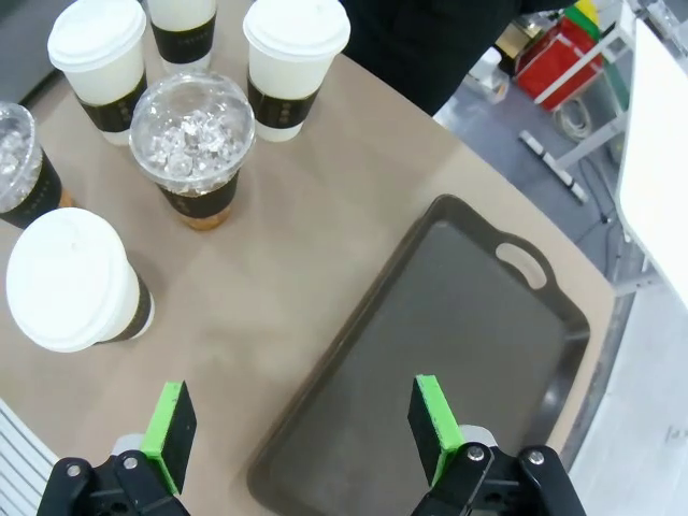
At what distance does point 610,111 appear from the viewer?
218.2 centimetres

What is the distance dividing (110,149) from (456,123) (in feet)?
5.556

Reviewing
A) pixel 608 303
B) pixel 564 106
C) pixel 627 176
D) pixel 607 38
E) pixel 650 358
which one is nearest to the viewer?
pixel 608 303

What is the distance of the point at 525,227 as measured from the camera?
491 millimetres

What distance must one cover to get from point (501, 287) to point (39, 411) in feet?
1.788

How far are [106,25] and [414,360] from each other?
434 mm

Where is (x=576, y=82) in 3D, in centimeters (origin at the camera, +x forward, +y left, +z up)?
(168.6, -126.1, 100.9)

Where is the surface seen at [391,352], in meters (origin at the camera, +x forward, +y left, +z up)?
(0.400, -0.049, -0.088)

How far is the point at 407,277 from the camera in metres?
0.423

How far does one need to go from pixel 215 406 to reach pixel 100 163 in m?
0.290

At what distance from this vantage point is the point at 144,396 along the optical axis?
1.079 ft

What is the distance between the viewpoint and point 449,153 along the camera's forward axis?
0.484 meters

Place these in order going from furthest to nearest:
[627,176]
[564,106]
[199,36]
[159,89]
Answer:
1. [564,106]
2. [627,176]
3. [199,36]
4. [159,89]

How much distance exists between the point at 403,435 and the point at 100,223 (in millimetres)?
344

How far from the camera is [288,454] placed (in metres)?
0.349

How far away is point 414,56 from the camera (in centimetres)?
48.9

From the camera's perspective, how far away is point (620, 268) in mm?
1867

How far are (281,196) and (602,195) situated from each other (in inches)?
88.88

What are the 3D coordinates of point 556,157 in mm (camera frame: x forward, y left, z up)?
(1896, -1179, 615)

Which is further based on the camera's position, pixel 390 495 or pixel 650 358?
pixel 650 358

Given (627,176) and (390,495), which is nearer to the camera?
(390,495)

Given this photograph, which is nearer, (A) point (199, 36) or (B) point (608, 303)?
(A) point (199, 36)

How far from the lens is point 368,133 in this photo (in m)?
0.458
